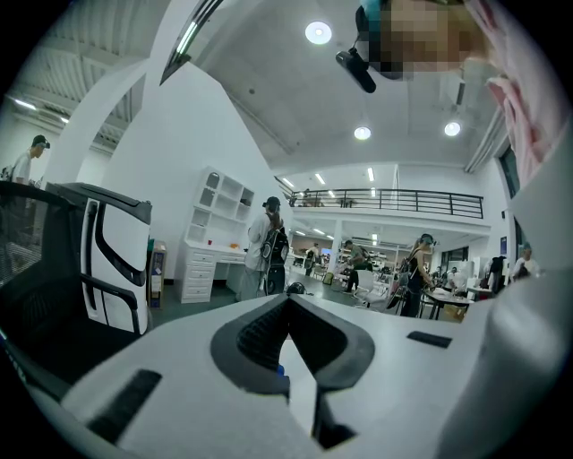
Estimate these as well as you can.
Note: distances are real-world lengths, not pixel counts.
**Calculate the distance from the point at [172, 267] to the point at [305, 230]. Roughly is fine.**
Just about 549 centimeters.

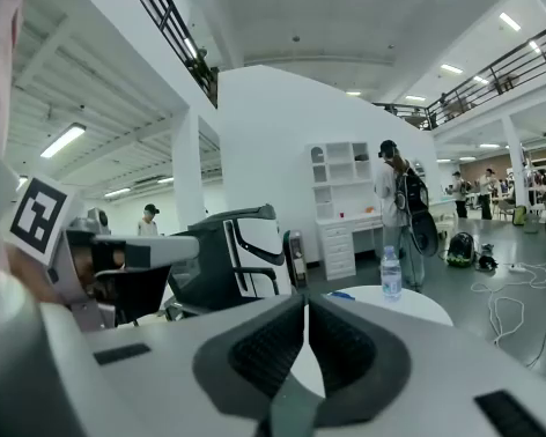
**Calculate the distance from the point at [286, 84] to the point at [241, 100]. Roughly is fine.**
Just about 80 centimeters.

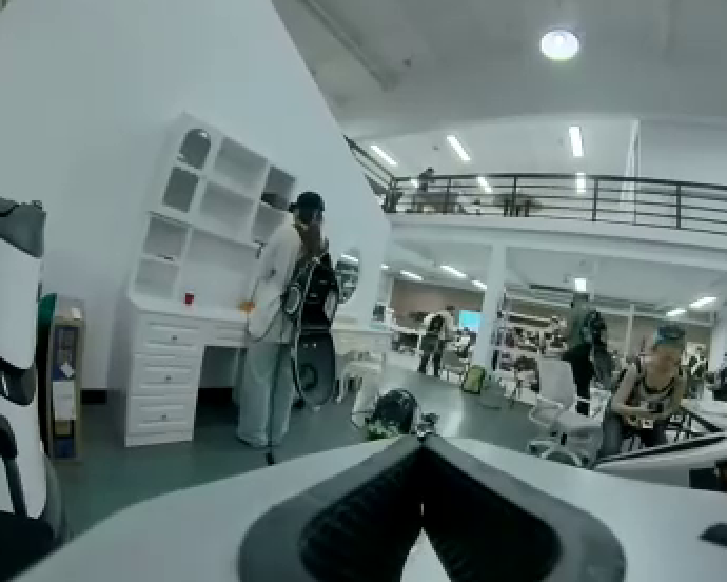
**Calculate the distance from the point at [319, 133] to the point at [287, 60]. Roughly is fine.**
Just about 71 centimeters.

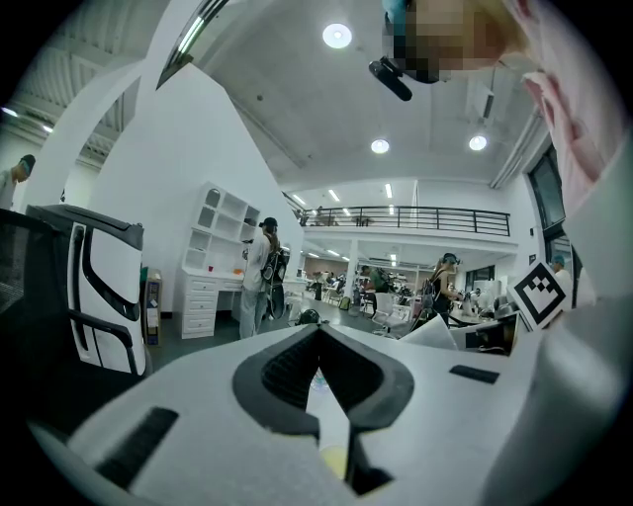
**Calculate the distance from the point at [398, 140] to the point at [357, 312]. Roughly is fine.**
Just about 588 centimeters.

